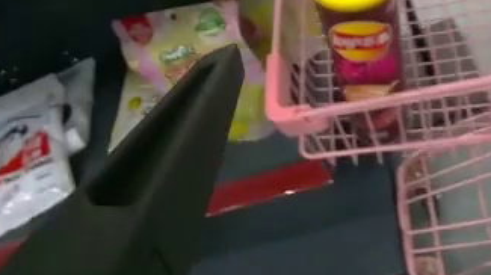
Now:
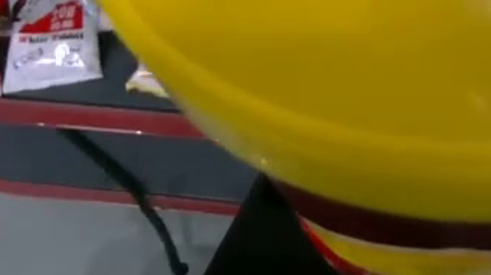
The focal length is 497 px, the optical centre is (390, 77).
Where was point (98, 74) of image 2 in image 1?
[72, 189]
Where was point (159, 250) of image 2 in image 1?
out of view
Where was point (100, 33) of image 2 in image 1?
[71, 156]
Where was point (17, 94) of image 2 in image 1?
[2, 237]
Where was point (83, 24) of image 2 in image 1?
[51, 149]
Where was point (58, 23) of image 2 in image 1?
[28, 156]
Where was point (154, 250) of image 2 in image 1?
out of view
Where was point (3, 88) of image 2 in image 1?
out of view
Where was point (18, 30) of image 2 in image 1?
out of view
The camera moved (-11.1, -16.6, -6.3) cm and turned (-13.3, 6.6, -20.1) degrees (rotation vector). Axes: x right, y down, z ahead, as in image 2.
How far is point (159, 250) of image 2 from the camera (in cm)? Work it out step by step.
Same point in image 1: out of view, so can't triangulate
Depth ~ 105.1 cm
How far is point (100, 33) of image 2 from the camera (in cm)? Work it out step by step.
Same point in image 1: (71, 156)
Lens distortion: small
Without the rotation = (71, 156) rotated by (13.3, -6.6, 20.1) degrees = (-10, -93)
Disparity in y = -93 - 33 = -126 px
Pixels from centre = -93 - 77 = -170 px
Depth = (focal length * move down - pixels from centre * move ahead) / disparity = (497 * (-16.6) - (-170) * (-6.3)) / (-126) = (-8250.2 - 1071) / (-126) = -9321.2 / (-126) = 74.0 cm
